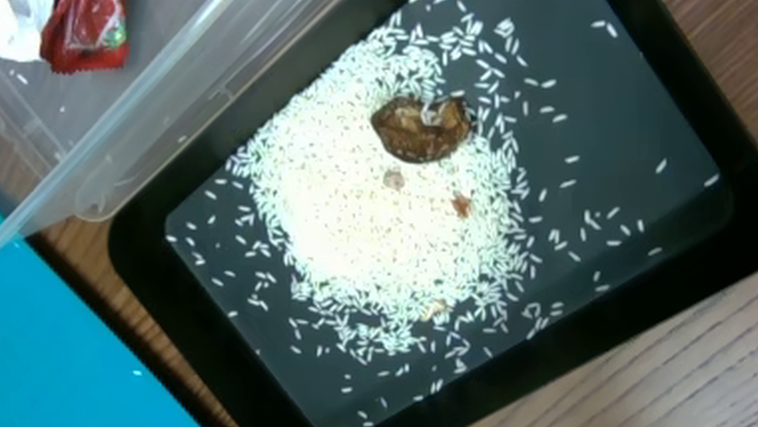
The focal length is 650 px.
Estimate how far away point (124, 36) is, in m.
0.33
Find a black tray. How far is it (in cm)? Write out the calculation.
Pixel: (719, 234)
Edge pixels: (194, 366), (683, 38)
Size in pixels = sqrt((683 - 194)**2 + (366 - 38)**2) = 589 px
True size ~ 28.4 cm
Depth = focal length * true size / size in pixels = 650 * 28.4 / 589 = 31.3 cm
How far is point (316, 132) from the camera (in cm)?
32.3
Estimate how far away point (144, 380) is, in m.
0.40
